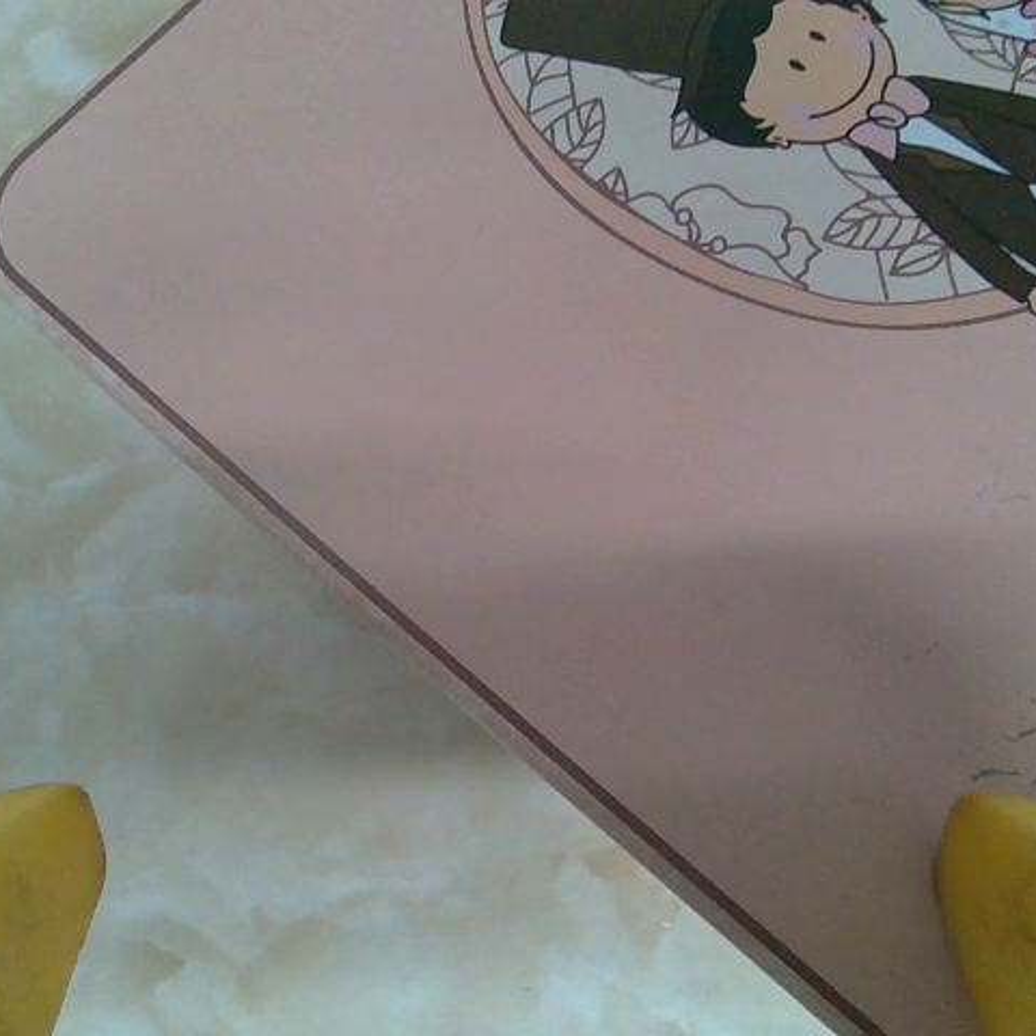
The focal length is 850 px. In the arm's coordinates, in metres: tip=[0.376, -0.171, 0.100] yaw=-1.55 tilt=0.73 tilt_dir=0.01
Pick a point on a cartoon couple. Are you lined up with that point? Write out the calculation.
Cartoon couple: pixel (1024, 182)
Going straight down, the gripper lands at: (516, 803)
Offset right in the picture ≈ 0.065 m
Offset up in the picture ≈ 0.080 m
Picture right, in the arm's axes = (cos(yaw), sin(yaw)) = (cos(-1.55), sin(-1.55)) = (0.021, -1.000)
Picture up, in the arm's axes = (-sin(yaw), cos(yaw)) = (1.000, 0.021)
Move = offset right · picture right + offset up · picture up = 0.065 · (0.021, -1.000) + 0.080 · (1.000, 0.021) = (0.081, -0.063) m
Target = tip + move = (0.376, -0.171) + (0.081, -0.063) = (0.457, -0.234) m
Length of the move = √(0.081² + (-0.063)²) = 0.103 m
Lined up (within 0.02 m)? 0.103 ≥ 0.02, so no
